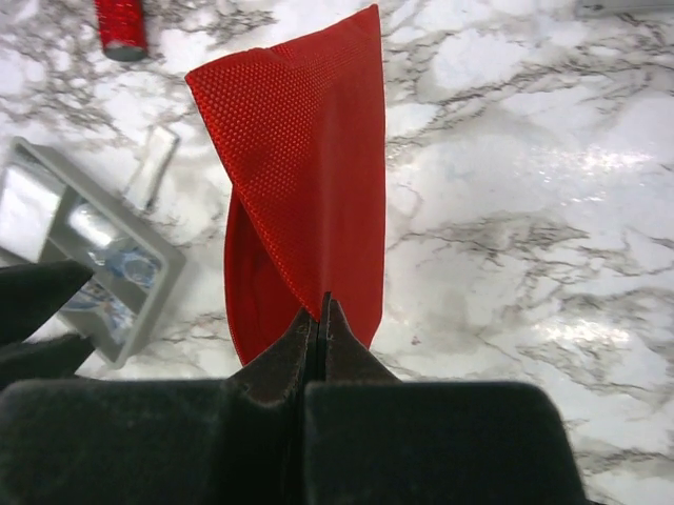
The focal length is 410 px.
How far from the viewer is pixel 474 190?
0.32m

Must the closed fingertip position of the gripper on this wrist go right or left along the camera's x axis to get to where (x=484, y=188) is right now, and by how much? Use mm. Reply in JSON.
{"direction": "right", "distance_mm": 118}

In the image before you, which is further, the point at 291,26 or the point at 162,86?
the point at 162,86

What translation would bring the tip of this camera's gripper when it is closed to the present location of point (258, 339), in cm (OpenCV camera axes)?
(-3.0, 1.8, 3.5)

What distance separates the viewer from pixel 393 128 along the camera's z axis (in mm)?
334

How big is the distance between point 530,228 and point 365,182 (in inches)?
7.44

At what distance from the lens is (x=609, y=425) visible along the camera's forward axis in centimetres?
30.9

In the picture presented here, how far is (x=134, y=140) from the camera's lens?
1.384 feet

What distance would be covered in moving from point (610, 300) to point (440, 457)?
1.079 ft

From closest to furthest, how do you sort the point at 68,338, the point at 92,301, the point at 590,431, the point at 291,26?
the point at 68,338, the point at 590,431, the point at 291,26, the point at 92,301

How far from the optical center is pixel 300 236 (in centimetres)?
11.2

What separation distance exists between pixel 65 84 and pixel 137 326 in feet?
0.90

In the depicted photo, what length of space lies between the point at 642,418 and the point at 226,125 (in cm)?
35.6

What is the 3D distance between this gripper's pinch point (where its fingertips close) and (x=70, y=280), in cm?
16.0

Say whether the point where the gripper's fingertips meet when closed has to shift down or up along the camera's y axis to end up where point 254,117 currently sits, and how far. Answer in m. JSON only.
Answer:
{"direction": "up", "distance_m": 0.053}

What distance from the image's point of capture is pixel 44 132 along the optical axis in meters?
0.46

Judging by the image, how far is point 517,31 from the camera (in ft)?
0.97

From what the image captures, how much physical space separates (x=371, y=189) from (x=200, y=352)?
31.8 centimetres

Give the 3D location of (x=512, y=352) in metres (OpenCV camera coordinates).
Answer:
(0.137, 0.078, 0.325)

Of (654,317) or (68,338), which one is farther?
(654,317)

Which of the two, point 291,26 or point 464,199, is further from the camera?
point 291,26

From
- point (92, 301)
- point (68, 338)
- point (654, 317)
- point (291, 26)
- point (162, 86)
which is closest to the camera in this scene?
point (68, 338)

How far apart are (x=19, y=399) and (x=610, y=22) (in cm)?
36.4

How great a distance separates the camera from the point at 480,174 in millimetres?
317

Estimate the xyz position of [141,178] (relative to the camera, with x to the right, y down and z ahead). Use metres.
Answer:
(-0.201, -0.078, 0.418)

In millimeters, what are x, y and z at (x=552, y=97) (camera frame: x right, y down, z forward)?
(153, -113, 295)

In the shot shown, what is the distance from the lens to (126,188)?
432 mm
